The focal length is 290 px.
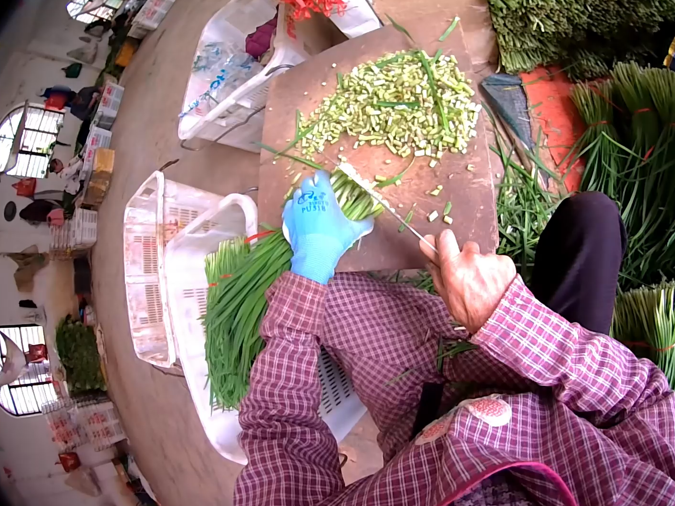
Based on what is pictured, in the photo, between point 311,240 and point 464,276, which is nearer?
point 464,276

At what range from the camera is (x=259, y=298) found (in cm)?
41.6

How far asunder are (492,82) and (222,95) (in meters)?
0.850

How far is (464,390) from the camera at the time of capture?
1.293ft

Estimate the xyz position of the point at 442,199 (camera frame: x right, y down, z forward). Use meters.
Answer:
(0.134, -0.069, 0.355)

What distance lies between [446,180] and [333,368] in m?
0.518

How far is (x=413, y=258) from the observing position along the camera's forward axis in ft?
1.256

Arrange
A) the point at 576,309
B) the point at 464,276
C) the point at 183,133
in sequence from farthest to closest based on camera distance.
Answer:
the point at 183,133, the point at 576,309, the point at 464,276

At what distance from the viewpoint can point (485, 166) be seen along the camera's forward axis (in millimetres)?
320

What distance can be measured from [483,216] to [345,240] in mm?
174

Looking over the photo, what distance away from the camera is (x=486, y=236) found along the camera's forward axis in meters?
0.324

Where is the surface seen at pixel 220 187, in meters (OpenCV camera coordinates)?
(-0.545, -0.293, 1.244)

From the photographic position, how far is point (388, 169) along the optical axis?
15.87 inches

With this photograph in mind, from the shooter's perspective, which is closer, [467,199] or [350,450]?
[467,199]

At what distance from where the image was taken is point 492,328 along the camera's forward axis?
0.224m

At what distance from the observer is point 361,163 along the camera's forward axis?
1.407ft

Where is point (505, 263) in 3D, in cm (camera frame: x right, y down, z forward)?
(16.2, 0.9, 25.0)

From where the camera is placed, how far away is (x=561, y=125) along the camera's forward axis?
0.546 metres

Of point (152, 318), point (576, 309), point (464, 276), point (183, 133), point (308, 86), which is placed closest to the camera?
point (464, 276)

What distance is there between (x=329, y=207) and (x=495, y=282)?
205 millimetres

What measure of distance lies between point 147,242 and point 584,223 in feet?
4.798

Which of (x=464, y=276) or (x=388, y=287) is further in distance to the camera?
(x=388, y=287)

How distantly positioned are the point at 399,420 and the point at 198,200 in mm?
1002
